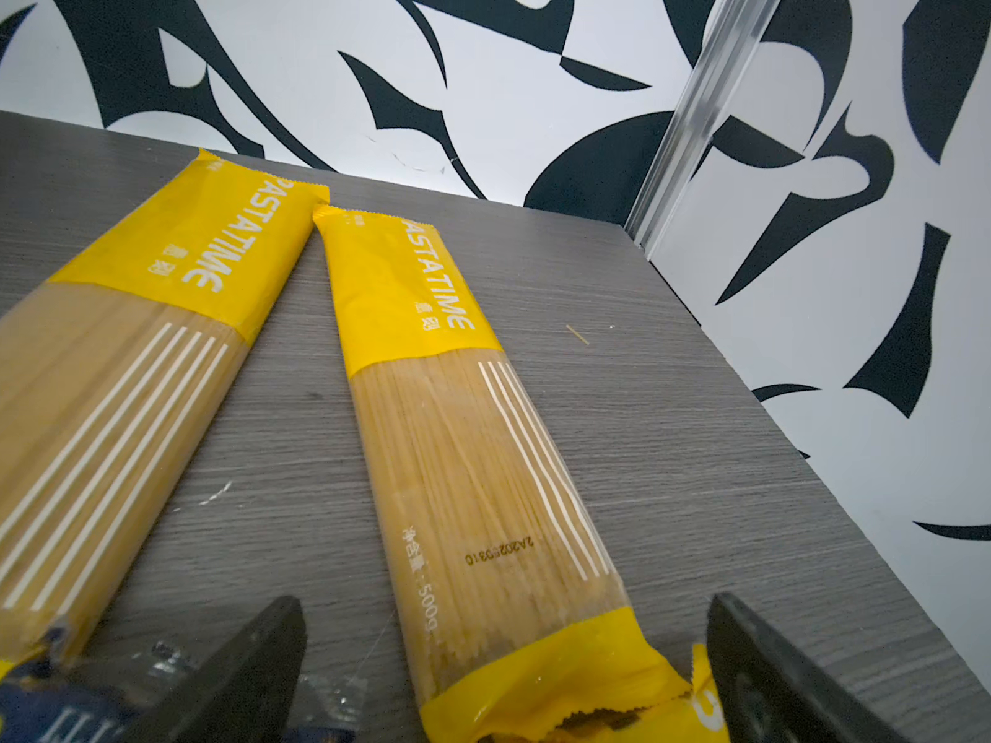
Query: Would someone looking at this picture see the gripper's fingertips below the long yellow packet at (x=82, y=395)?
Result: yes
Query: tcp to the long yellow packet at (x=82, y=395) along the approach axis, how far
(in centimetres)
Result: 7.4 cm
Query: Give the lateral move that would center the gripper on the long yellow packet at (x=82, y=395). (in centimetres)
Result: left: 15.5 cm
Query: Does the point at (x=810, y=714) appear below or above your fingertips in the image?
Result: below
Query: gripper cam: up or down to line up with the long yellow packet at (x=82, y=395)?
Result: up
